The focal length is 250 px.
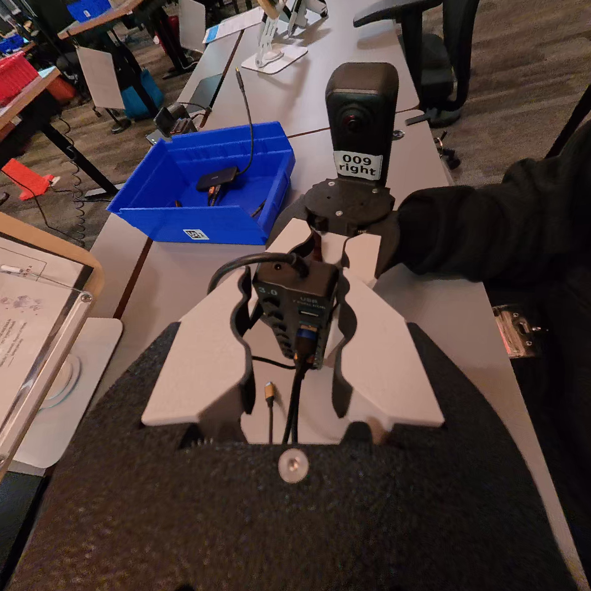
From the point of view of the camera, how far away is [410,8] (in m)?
0.70

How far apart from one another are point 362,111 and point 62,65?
4.55 metres

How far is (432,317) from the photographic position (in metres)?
0.32

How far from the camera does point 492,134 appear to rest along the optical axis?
1436 mm

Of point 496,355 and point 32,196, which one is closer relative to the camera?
point 496,355

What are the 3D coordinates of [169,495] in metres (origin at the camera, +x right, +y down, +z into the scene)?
(-0.023, 0.037, 0.046)

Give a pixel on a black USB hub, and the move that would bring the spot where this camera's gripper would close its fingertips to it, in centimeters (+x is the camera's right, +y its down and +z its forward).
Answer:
(288, 304), offset (-0.4, 1.9, -0.9)

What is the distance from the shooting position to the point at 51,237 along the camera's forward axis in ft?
1.14

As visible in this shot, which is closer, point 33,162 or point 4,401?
point 4,401

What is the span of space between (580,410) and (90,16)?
3.81 meters

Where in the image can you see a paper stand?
[32, 320]

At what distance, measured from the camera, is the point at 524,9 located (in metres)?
2.00

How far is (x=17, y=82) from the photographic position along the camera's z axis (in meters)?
1.39

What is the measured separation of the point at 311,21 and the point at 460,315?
1.27 meters

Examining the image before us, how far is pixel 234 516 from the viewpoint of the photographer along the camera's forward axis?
0.04 m

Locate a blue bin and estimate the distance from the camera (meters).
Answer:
(204, 224), 0.423 meters

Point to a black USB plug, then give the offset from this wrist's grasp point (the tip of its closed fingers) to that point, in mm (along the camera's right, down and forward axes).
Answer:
(305, 339), offset (6, 43, 8)

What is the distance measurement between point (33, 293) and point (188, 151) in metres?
0.39

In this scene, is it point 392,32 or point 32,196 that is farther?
point 32,196

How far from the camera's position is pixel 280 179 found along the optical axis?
1.453 feet

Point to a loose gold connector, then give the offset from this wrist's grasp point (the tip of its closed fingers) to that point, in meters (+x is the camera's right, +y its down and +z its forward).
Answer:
(268, 388), offset (-0.034, 0.134, 0.164)

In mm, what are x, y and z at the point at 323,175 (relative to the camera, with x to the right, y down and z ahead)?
(56, -242, 501)
